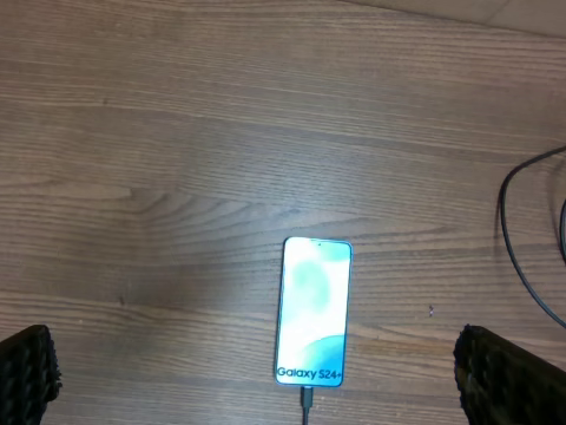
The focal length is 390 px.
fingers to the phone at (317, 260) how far 13.2 in
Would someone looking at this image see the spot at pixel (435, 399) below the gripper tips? yes
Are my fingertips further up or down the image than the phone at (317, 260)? down
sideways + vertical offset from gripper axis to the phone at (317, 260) right by 3.1 in, down by 6.3 in
